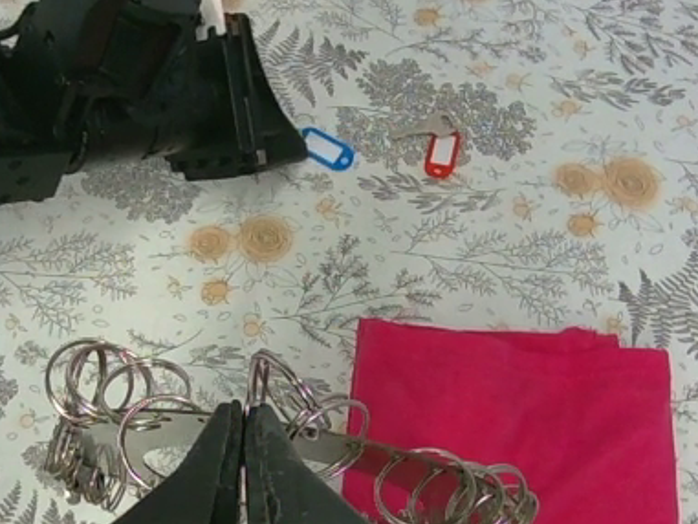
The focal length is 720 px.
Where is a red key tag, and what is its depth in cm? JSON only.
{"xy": [446, 149], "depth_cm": 55.0}
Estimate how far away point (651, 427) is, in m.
0.45
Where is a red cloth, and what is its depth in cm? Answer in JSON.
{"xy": [567, 405], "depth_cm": 46.0}
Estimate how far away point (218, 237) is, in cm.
52.9
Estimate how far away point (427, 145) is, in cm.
55.4
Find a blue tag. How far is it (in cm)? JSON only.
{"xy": [330, 152], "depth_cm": 55.2}
